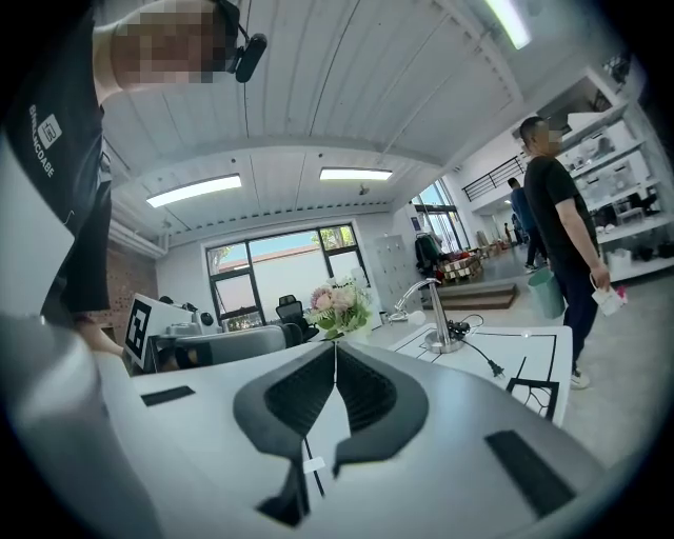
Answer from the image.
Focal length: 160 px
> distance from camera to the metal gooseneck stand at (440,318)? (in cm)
Roughly 48.9 cm from the viewpoint.
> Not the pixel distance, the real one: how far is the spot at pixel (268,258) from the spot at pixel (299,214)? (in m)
Best guess: 1.176 m.
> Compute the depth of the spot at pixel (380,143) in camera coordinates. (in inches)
Maybe 78.5 in.
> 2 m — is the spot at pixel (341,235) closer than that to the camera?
no
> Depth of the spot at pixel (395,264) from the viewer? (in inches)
134.1 in, roughly.
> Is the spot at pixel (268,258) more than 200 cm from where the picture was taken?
yes
